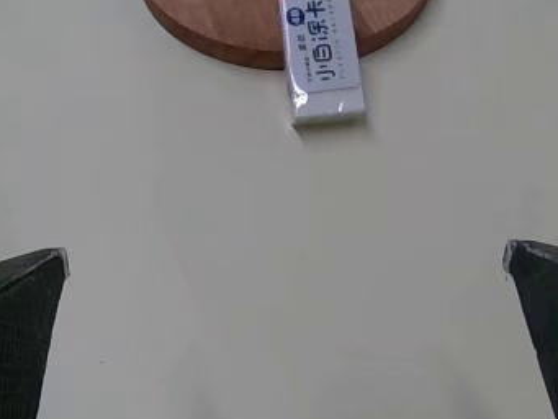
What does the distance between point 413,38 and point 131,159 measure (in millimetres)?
133

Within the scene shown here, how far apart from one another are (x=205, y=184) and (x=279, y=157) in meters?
0.03

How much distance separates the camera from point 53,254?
9.7 centimetres

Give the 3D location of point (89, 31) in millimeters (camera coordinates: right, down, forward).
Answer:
(-85, -80, 283)

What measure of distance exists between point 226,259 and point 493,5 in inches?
6.82

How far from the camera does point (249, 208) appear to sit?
23.9 cm

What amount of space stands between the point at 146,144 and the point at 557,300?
188 mm

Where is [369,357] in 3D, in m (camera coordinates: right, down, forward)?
(0.028, 0.047, 0.209)

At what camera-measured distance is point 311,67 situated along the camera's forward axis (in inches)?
10.04

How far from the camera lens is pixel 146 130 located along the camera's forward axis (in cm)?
25.7

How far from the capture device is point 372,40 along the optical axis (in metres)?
0.28

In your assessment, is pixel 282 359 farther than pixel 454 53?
No

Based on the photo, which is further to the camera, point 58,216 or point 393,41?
point 393,41

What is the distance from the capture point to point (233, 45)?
10.57 inches

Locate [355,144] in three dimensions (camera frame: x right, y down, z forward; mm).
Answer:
(30, -25, 256)

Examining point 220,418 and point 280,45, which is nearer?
point 220,418

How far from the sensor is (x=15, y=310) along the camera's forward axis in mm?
79

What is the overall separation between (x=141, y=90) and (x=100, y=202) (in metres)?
0.06

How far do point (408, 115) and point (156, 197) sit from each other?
0.11 m

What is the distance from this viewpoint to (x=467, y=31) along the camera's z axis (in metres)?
0.29

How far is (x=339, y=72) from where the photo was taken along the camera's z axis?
255 millimetres
